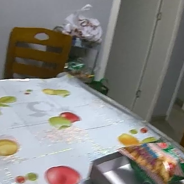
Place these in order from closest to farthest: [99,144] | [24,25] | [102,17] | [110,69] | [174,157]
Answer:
[174,157], [99,144], [24,25], [102,17], [110,69]

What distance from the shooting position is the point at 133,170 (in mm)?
351

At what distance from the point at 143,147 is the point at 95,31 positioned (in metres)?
1.247

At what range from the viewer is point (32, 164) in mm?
341

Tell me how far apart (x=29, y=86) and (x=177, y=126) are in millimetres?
2558

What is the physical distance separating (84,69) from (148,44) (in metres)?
1.290

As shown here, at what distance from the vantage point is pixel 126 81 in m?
2.891

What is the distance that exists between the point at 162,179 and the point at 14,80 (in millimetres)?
596

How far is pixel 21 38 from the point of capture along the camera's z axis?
139.2cm

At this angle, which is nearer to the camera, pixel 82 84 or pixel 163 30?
pixel 82 84

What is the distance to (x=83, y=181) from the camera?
1.077 feet

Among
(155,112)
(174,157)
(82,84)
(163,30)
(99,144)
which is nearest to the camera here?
(174,157)

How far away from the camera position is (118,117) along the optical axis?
1.910 feet

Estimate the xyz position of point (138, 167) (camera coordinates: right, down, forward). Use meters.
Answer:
(0.082, 0.125, 0.339)

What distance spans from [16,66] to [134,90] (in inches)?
69.75

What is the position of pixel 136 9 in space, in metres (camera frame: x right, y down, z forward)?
(0.600, -1.119, 2.633)

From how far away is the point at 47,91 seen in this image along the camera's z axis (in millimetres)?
677

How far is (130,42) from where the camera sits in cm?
277.6

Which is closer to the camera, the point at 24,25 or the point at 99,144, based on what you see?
the point at 99,144

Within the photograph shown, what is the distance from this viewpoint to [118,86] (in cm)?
300.4

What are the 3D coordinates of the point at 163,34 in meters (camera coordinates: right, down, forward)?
(0.865, -0.722, 2.416)

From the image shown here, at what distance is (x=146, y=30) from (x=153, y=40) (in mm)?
171

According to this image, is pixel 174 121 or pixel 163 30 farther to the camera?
pixel 174 121
